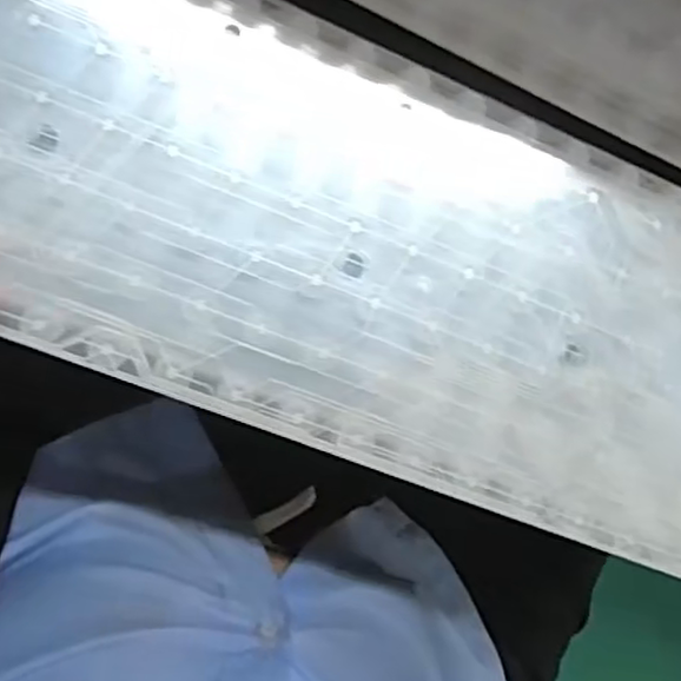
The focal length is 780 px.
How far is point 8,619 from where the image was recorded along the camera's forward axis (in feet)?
1.174

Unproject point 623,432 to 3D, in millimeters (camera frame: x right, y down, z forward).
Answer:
(91, 29, 252)

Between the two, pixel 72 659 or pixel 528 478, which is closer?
pixel 528 478

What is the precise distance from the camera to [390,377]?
0.237m

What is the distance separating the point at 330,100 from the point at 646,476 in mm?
156

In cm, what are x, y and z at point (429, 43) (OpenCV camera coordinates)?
(2.7, -9.1, 22.9)

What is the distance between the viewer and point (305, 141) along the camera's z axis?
227 millimetres

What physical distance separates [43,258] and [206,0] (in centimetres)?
8.8

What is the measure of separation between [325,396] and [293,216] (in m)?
0.054

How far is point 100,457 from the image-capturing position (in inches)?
16.97

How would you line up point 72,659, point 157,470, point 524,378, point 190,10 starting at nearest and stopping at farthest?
point 190,10 < point 524,378 < point 72,659 < point 157,470

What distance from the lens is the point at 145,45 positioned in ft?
0.721

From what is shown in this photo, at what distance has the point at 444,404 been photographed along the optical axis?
24.0 cm

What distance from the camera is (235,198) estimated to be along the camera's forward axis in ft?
0.740

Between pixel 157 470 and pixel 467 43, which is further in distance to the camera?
pixel 157 470

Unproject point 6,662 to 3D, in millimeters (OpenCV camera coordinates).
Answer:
(-135, 129, 340)

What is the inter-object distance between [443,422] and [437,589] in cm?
25.0

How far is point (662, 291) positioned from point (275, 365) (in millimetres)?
126

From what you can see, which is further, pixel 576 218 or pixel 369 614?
pixel 369 614

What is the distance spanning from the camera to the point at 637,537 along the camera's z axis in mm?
255

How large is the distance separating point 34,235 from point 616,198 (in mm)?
177

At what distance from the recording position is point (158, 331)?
0.225 m

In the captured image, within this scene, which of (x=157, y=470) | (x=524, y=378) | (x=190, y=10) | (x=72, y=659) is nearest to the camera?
(x=190, y=10)
